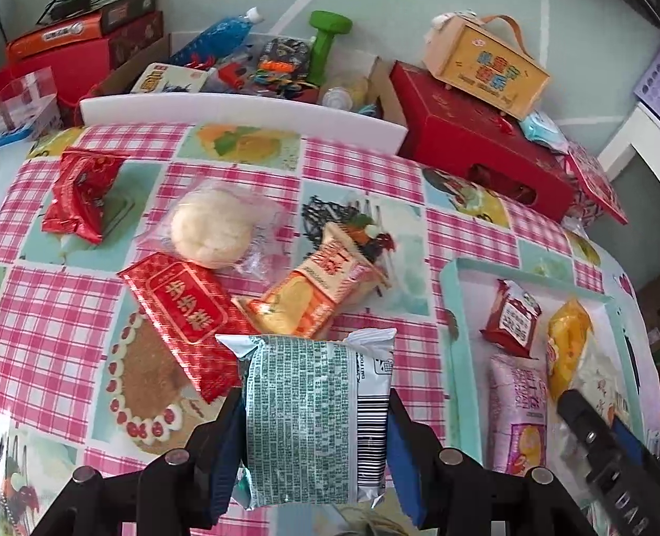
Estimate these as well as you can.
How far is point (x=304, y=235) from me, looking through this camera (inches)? 10.4 in
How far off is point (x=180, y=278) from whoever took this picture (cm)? 20.7 cm
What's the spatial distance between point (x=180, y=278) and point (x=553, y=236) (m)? 0.441 m
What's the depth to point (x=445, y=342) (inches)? 9.7 in
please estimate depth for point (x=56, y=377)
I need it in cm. 15.1 cm
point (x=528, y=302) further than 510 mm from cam no
